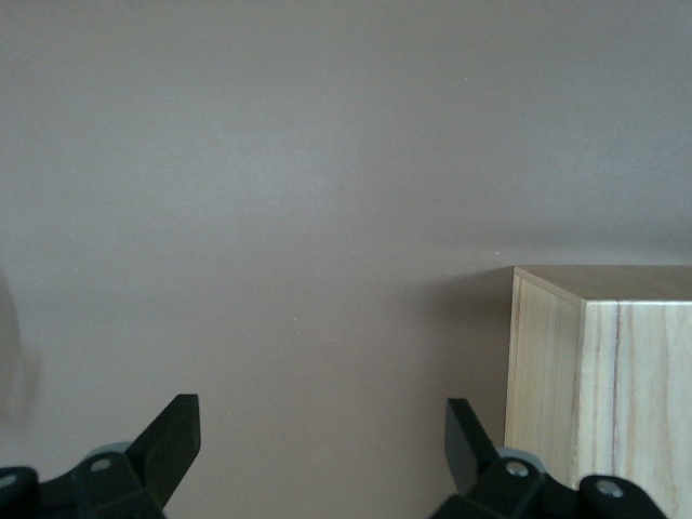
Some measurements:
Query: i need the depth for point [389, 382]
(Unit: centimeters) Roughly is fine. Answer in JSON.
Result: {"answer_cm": 62}
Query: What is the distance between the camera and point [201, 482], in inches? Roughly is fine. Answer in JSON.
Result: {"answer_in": 26}
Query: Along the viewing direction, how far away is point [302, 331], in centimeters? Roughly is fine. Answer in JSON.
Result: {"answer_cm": 62}
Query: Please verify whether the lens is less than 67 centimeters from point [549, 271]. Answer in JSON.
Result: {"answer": true}
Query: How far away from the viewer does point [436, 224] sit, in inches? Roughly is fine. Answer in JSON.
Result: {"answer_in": 23}
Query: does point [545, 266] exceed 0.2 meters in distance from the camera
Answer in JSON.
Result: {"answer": true}
